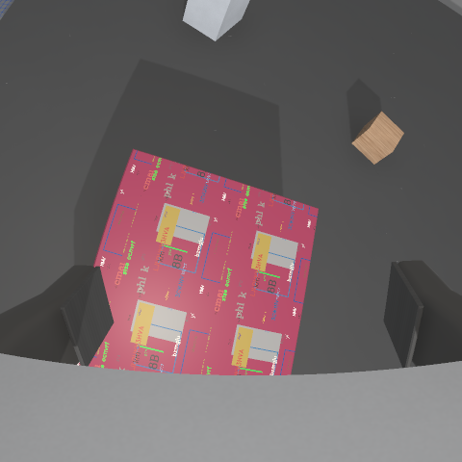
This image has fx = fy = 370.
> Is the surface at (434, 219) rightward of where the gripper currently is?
Yes.
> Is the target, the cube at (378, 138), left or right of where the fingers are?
right
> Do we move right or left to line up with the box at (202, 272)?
left
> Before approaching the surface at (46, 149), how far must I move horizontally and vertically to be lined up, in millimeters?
175 left / 19 up
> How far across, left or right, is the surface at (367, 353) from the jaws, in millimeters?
92 right
